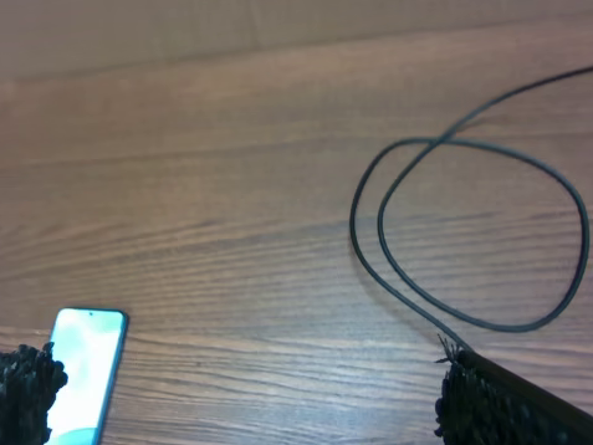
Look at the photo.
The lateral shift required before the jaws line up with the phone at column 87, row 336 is 16 centimetres to the left.
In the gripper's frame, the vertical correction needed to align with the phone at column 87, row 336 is 18 centimetres down.
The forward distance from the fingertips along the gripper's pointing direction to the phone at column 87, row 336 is 23 centimetres.
